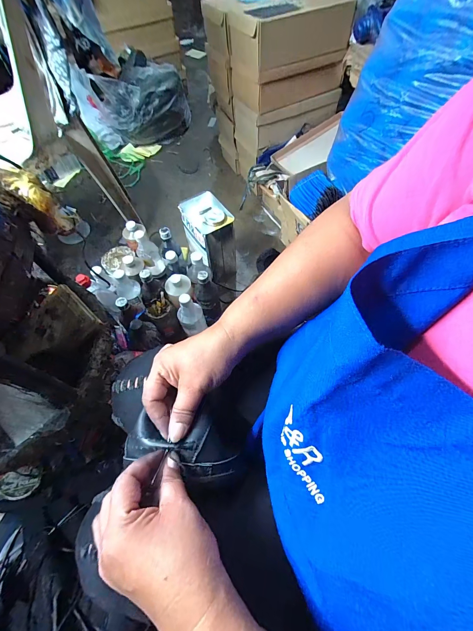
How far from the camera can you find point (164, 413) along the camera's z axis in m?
0.275

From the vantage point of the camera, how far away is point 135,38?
131.2cm

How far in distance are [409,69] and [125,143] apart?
119.2 centimetres

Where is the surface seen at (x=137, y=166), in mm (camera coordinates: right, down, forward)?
(-439, -659, 1237)

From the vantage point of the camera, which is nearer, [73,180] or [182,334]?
[182,334]

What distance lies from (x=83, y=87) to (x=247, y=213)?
2.901ft

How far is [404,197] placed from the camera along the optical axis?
8.46 inches

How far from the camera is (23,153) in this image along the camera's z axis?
74.0cm

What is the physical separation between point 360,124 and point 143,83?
0.990m

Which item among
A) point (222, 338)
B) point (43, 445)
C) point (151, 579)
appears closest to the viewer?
point (151, 579)

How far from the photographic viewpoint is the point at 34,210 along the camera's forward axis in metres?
0.377

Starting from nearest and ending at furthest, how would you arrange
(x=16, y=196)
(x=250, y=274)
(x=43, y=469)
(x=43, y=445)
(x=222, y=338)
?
(x=222, y=338)
(x=16, y=196)
(x=43, y=445)
(x=43, y=469)
(x=250, y=274)

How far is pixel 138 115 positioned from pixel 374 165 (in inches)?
43.21

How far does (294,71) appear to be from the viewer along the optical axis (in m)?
0.813

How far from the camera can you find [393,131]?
605mm

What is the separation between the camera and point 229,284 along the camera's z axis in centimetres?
93.2

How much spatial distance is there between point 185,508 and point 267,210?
1053 millimetres

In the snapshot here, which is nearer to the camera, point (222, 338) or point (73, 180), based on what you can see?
point (222, 338)

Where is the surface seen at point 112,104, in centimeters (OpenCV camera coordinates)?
(-53.1, -90.7, 119.5)

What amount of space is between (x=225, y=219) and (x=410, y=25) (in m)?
0.514

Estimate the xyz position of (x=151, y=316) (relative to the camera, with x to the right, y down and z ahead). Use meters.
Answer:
(-0.226, 0.004, 0.744)

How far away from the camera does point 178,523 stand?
0.201 m

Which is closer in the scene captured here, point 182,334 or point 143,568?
point 143,568
